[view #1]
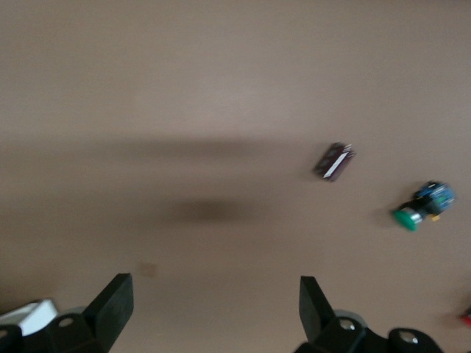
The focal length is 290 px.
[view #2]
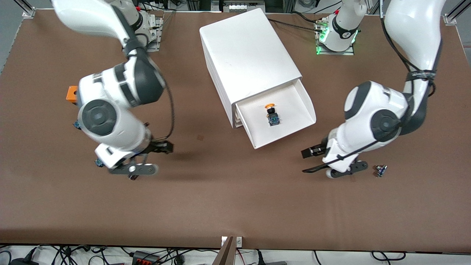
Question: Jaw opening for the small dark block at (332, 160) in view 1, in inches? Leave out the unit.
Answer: 1.4

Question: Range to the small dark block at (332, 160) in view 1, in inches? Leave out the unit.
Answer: 15.5

